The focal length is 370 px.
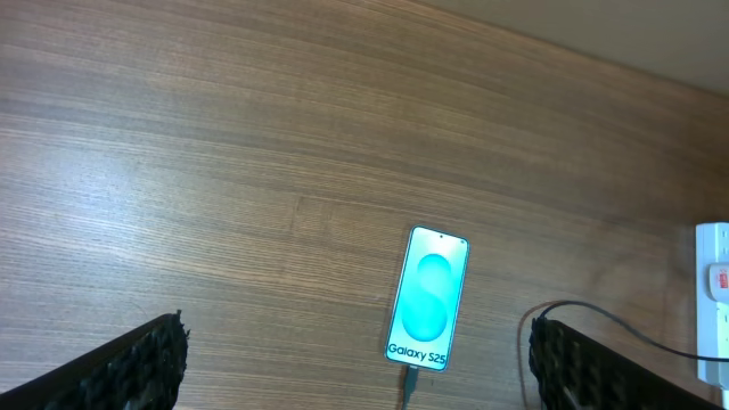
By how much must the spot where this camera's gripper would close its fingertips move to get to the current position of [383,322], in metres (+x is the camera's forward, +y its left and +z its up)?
(0.300, -0.020, -0.092)

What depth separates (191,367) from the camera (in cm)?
35.2

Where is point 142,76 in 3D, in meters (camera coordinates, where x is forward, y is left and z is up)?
(0.394, 0.240, 0.139)

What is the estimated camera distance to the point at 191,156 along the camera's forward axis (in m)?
0.389

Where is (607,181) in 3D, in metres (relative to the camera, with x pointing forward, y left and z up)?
(0.491, -0.325, 0.033)

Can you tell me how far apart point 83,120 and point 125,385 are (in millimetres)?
404

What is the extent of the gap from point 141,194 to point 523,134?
0.452 meters

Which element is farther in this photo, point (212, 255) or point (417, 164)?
point (417, 164)

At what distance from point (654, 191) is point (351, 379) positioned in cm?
47.4

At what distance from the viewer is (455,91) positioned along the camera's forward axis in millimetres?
469

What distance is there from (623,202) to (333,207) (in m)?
0.389

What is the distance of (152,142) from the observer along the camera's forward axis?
384 mm

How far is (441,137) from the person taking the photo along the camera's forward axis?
0.453m

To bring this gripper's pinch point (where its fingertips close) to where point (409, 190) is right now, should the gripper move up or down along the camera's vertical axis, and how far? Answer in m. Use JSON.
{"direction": "up", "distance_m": 0.051}

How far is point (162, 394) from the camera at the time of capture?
0.085m

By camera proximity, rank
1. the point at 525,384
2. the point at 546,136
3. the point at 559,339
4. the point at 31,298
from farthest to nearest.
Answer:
the point at 546,136 → the point at 525,384 → the point at 31,298 → the point at 559,339

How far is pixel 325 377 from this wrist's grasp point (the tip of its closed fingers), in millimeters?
315

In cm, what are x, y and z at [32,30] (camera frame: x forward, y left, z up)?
(38.1, 34.6, 18.3)

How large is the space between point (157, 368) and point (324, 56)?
41.9 centimetres

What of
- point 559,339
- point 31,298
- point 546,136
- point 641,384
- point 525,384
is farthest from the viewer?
point 546,136

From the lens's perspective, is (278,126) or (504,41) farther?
(504,41)

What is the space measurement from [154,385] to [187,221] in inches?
12.71

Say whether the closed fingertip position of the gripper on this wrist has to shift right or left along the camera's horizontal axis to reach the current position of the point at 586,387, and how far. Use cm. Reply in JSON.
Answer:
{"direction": "right", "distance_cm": 4.8}

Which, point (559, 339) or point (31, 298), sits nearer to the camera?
point (559, 339)

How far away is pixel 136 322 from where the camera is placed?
13.76 inches

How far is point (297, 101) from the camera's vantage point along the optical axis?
16.70 inches

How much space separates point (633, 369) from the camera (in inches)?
2.64
